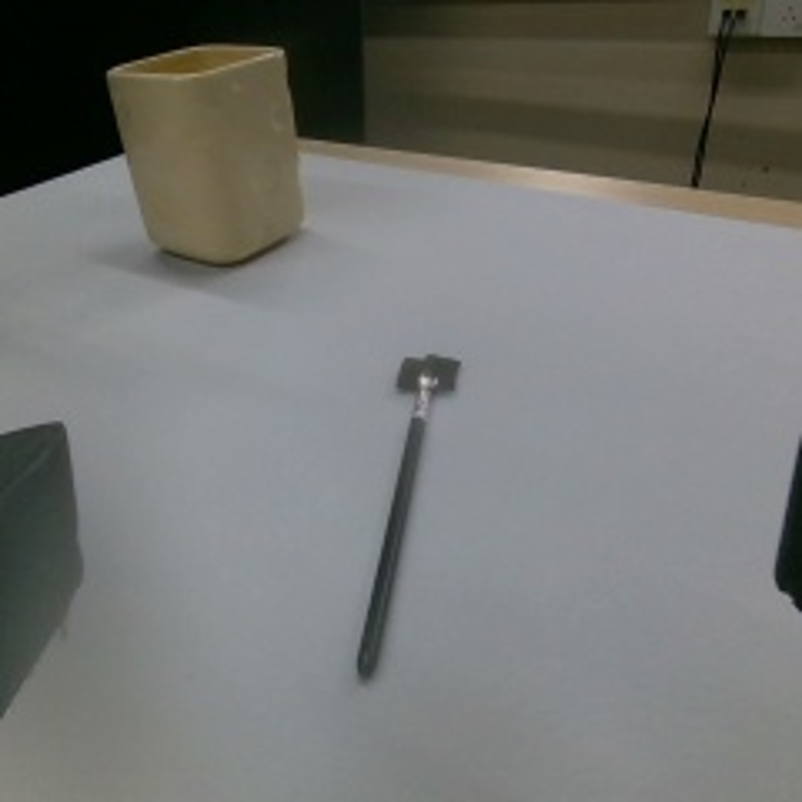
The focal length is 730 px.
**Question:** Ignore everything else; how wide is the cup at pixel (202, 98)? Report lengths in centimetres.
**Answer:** 9.8 cm

